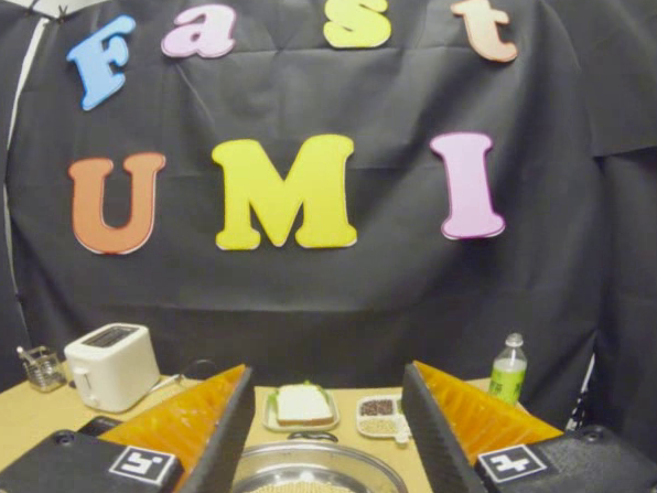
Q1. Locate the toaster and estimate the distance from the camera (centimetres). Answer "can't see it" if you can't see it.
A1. 112,365, 56.3 cm

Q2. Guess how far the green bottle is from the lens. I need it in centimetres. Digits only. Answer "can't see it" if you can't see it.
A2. 50.8

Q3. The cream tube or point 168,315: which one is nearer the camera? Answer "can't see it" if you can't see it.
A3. can't see it

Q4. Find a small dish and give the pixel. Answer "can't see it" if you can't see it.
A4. 378,417

